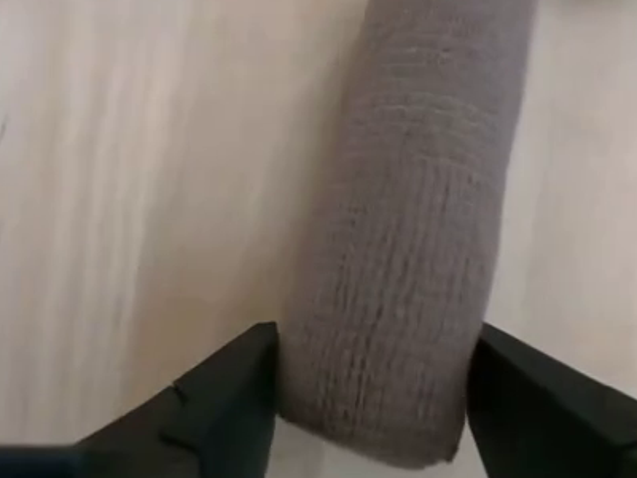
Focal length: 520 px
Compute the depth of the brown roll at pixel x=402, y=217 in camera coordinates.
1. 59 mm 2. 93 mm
2.
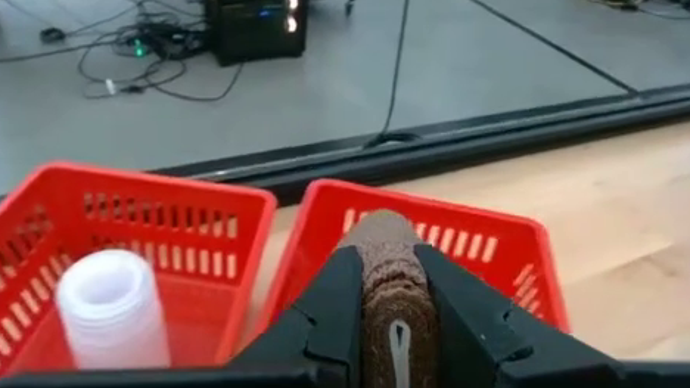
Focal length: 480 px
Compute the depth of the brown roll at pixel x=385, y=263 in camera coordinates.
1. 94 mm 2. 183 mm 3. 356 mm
1.
